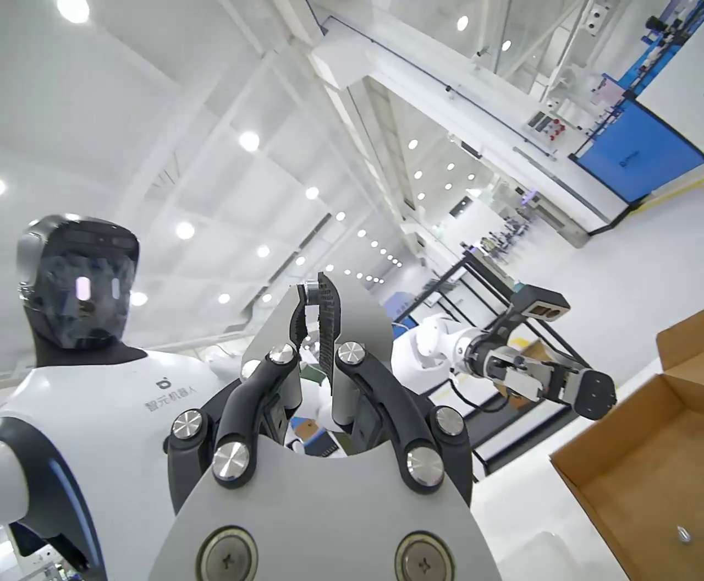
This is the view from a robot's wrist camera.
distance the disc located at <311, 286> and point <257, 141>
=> 3.76 m
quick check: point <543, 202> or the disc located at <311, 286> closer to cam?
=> The disc located at <311, 286>
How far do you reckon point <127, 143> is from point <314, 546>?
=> 3.41 m
